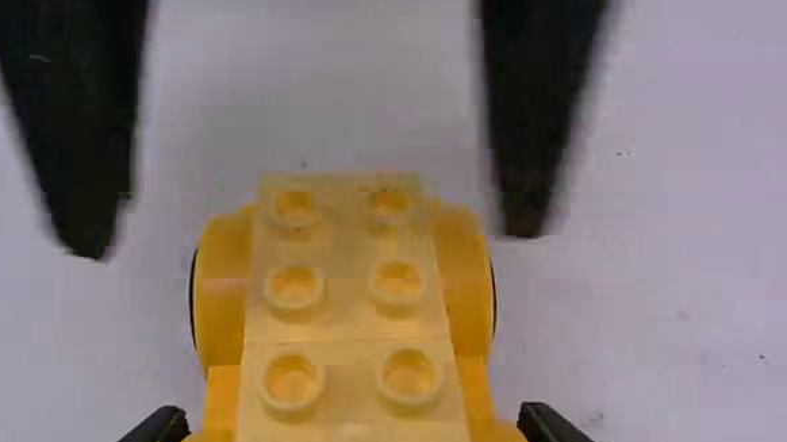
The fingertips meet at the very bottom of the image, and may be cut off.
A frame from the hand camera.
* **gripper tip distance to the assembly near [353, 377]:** 2.8 centimetres
